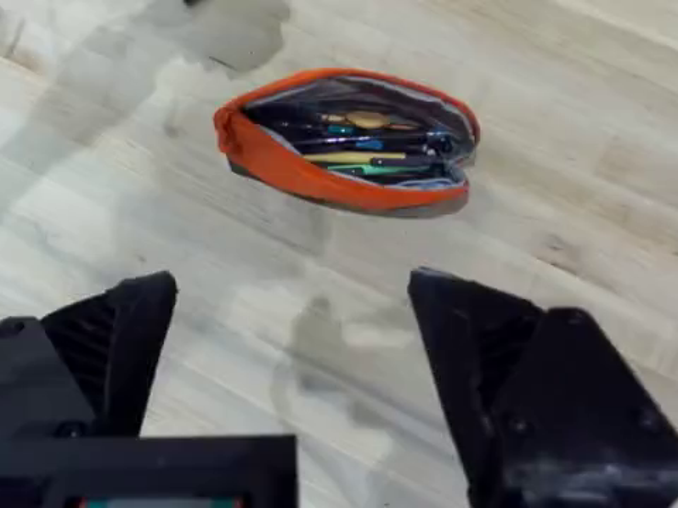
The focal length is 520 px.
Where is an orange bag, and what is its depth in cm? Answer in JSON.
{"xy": [325, 110], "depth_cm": 45.8}
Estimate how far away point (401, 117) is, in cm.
43.9
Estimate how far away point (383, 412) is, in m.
0.47
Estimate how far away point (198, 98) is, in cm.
51.6
